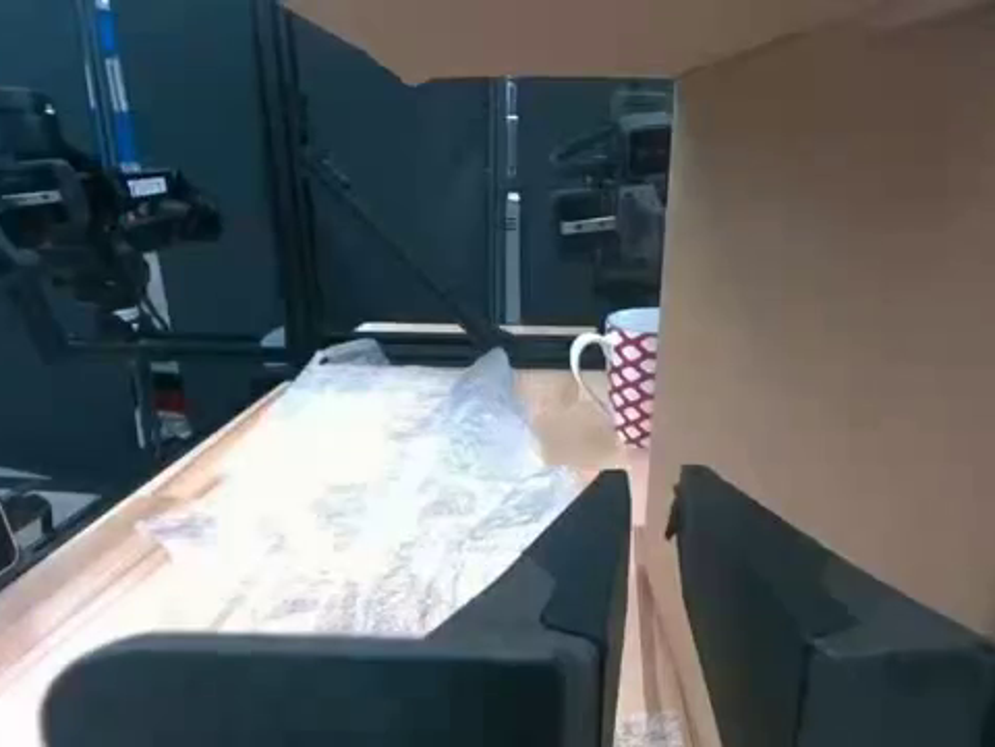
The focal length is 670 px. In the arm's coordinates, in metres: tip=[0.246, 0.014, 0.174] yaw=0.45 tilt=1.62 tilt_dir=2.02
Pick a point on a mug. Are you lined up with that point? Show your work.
Mug: at (627, 341)
Where the gripper would land, going straight down: below the image
Offset right in the image ≈ 0.027 m
Offset up in the image ≈ 0.427 m
Image right, in the arm's axes = (cos(yaw), sin(yaw)) = (cos(0.45), sin(0.45)) = (0.900, 0.435)
Image up, in the arm's axes = (-sin(yaw), cos(yaw)) = (-0.435, 0.900)
Move = offset right · image right + offset up · image up = 0.027 · (0.900, 0.435) + 0.427 · (-0.435, 0.900) = (-0.161, 0.396) m
New position = tip + move = (0.246, 0.014) + (-0.161, 0.396) = (0.085, 0.410) m
Distance to move = √((-0.161)² + 0.396²) = 0.427 m
Lined up (within 0.02 m)? 0.427 ≥ 0.02, so no
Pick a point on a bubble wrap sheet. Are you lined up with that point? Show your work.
Bubble wrap sheet: at (382, 501)
Where the gripper would land, going straight down: below the image
Offset right in the image ≈ -0.154 m
Offset up in the image ≈ 0.340 m
Image right, in the arm's axes = (cos(yaw), sin(yaw)) = (cos(0.45), sin(0.45)) = (0.900, 0.435)
Image up, in the arm's axes = (-sin(yaw), cos(yaw)) = (-0.435, 0.900)
Move = offset right · image right + offset up · image up = -0.154 · (0.900, 0.435) + 0.340 · (-0.435, 0.900) = (-0.286, 0.239) m
New position = tip + move = (0.246, 0.014) + (-0.286, 0.239) = (-0.040, 0.253) m
Distance to move = √((-0.286)² + 0.239²) = 0.373 m
Lined up (within 0.02 m)? 0.373 ≥ 0.02, so no
